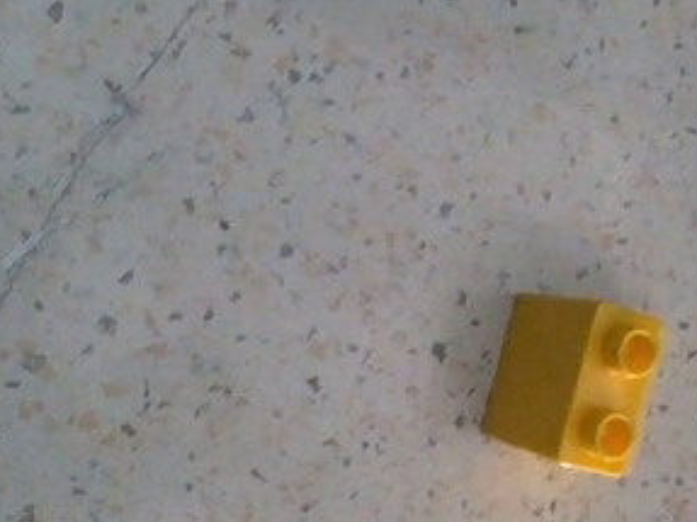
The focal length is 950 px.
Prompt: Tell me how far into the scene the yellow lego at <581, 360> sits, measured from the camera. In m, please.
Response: Maybe 0.177m.

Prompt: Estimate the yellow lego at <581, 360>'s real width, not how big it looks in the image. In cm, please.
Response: Just about 3.2cm.

